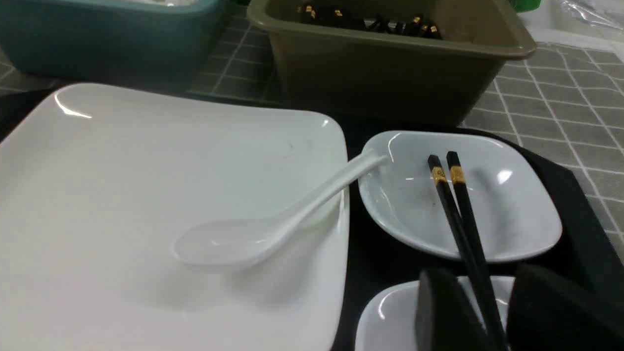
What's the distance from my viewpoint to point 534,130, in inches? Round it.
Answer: 16 inches
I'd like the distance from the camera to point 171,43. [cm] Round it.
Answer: 38 centimeters
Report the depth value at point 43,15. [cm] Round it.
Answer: 36 centimeters
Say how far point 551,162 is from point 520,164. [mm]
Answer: 29 millimeters
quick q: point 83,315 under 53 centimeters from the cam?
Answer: Yes
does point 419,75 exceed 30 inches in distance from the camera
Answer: No
